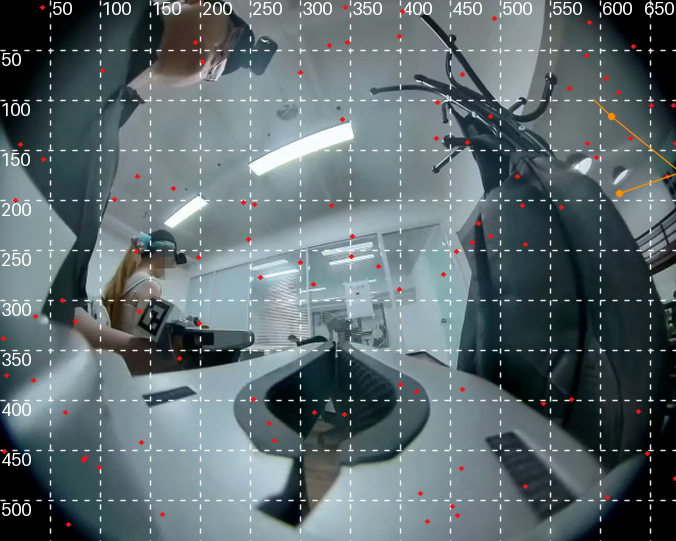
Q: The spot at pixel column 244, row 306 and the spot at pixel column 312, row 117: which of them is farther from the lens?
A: The spot at pixel column 244, row 306 sits farther back.
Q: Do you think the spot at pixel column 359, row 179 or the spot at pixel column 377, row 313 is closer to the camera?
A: Going with the spot at pixel column 377, row 313.
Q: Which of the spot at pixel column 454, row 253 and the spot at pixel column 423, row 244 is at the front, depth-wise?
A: The spot at pixel column 454, row 253 sits closer.
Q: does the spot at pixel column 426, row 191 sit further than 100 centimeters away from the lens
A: yes
